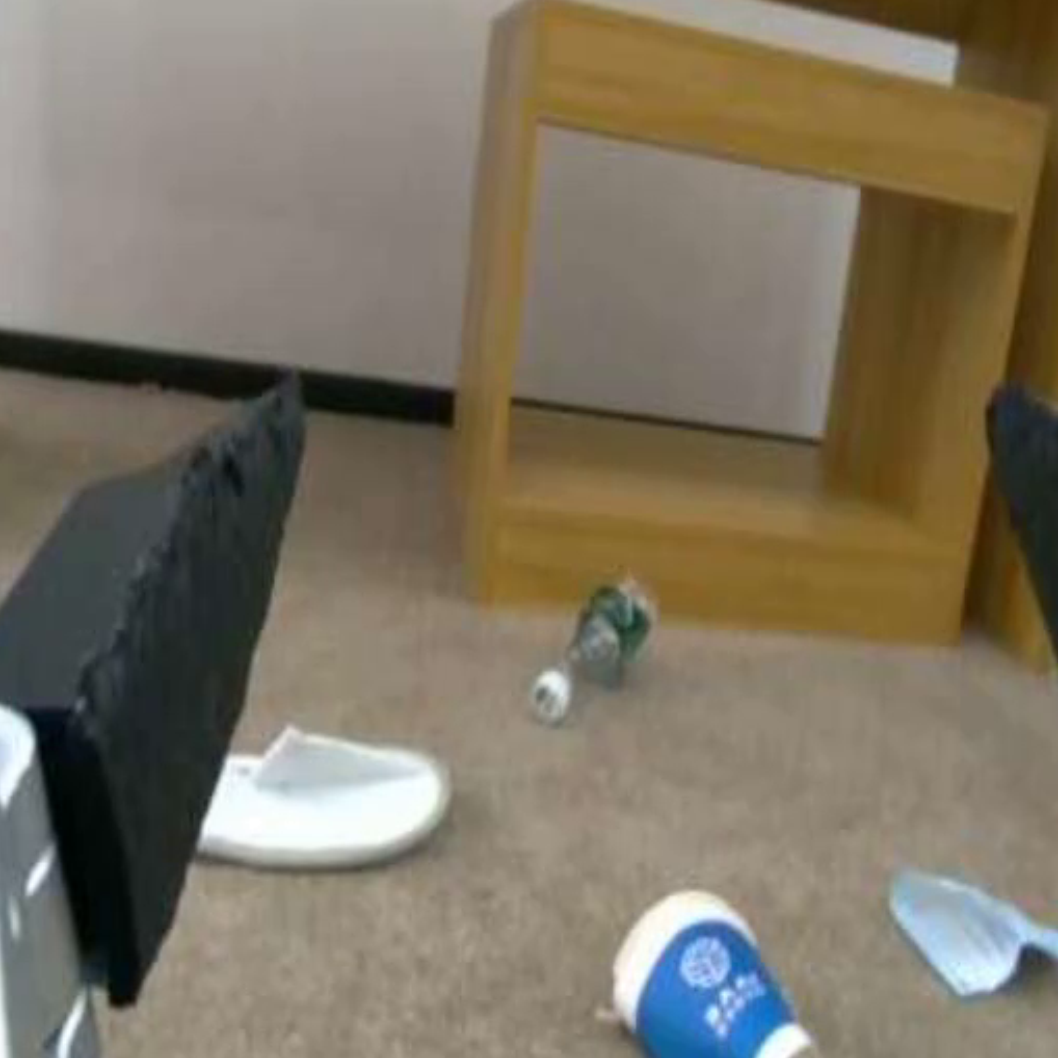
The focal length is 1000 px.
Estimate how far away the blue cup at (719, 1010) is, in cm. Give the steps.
Physical size ≈ 7.9 cm
Edges: (647, 1051), (774, 981)
Apparent size = √((774 - 647)² + (1051 - 981)²) = 145 px
Distance = focal length · physical size / apparent size = 1000 · 7.9 / 145 = 54.5 cm
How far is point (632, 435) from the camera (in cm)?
139.8
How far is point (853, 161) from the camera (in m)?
1.09
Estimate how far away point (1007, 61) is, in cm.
131.0
